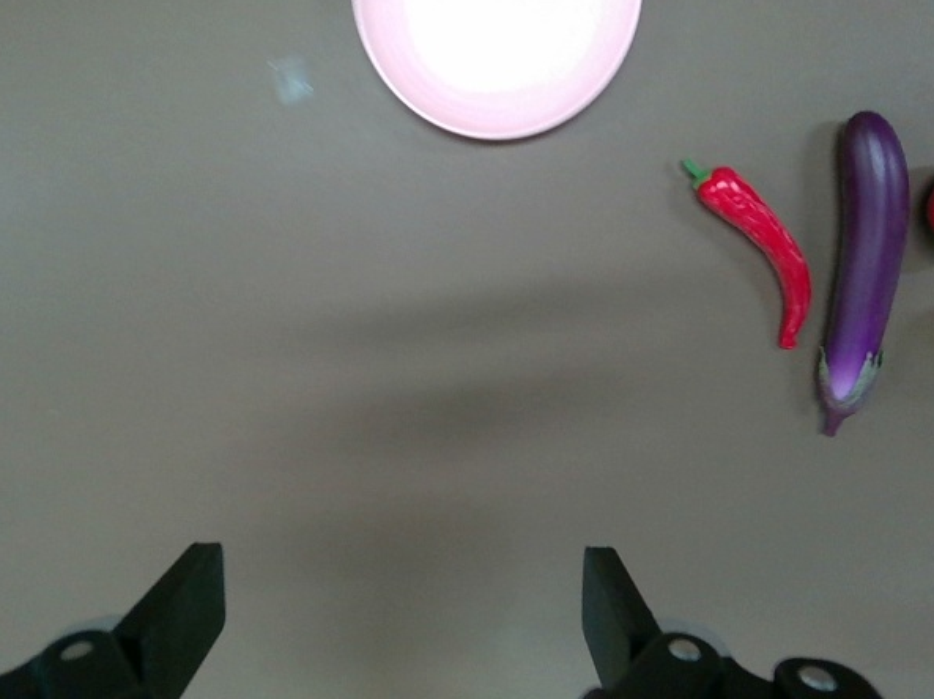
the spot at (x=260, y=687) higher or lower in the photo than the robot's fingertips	lower
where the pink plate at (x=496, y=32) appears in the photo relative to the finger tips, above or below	above
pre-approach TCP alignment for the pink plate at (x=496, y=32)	right by 1.9 in, then up by 9.9 in
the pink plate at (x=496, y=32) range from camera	17.3 in
